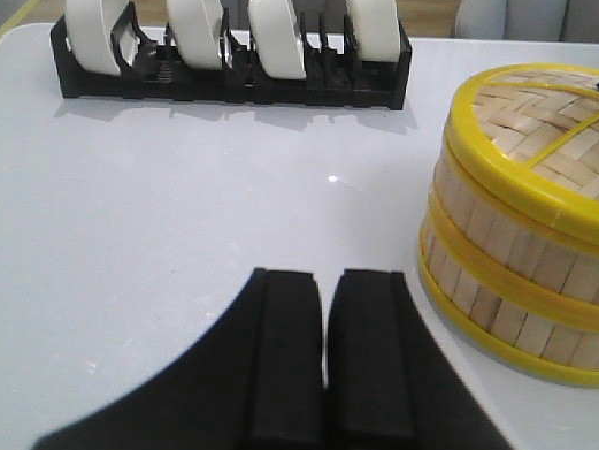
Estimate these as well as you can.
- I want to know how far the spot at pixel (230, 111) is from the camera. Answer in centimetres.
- Maybe 65.8 centimetres.
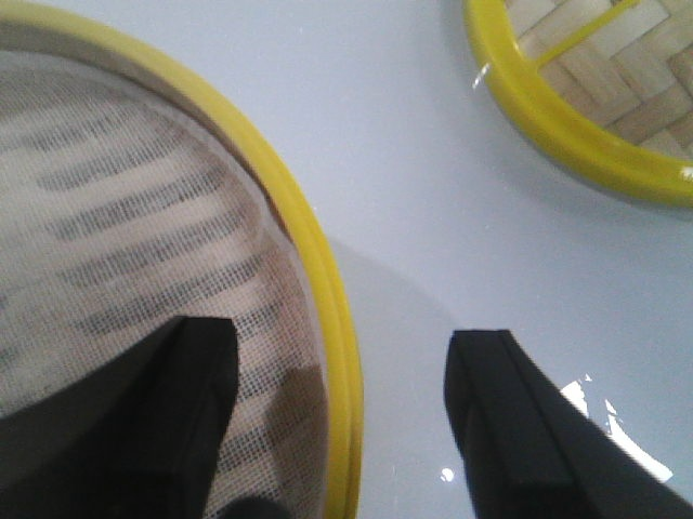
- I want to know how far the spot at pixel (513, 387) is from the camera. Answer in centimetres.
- Maybe 9.2 centimetres.
